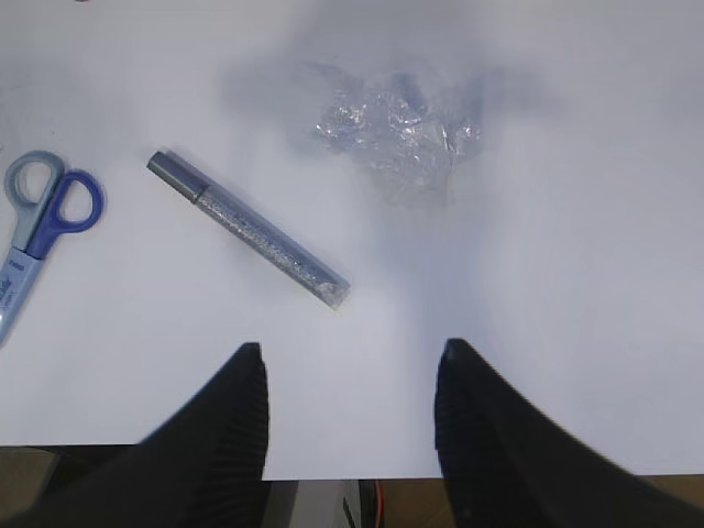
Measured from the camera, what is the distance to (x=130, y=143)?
0.994 feet

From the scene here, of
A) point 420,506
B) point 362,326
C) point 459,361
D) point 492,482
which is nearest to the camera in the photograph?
point 492,482

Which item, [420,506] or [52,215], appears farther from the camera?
[420,506]

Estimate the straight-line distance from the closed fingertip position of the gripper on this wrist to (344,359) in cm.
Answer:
20.2

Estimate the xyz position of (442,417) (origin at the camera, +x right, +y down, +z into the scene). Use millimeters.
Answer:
(19, 36, 113)

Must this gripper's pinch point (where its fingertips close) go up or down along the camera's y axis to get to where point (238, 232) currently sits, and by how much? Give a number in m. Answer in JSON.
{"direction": "up", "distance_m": 0.032}

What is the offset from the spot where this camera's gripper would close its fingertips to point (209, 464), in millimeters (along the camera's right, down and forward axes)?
(-19, 5, -46)

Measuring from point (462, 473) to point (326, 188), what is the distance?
220 mm

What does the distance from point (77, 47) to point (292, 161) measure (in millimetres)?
130

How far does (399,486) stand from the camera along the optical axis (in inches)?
43.38

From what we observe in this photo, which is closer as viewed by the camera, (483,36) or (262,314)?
(483,36)

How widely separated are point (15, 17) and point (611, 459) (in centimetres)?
42.1

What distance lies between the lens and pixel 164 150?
0.303 m

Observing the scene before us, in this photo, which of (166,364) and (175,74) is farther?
(166,364)

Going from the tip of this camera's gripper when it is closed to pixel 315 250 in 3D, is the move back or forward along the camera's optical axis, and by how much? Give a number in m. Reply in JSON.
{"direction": "forward", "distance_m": 0.188}

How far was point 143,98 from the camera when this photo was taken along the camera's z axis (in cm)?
29.9

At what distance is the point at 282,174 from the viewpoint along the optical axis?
303 mm

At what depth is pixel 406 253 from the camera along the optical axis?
1.012 ft

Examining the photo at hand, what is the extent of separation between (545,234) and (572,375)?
0.085 meters

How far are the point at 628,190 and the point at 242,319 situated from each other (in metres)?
0.229

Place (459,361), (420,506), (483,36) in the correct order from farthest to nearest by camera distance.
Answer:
1. (420,506)
2. (483,36)
3. (459,361)

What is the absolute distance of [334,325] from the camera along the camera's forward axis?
31.6 centimetres

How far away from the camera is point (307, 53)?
29.4cm

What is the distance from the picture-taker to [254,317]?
316mm

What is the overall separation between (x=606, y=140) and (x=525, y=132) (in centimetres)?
4.4

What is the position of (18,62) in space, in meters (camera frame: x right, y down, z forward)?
(-0.184, -0.100, 0.298)

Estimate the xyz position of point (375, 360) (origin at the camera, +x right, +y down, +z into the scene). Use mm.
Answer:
(13, 69, 318)
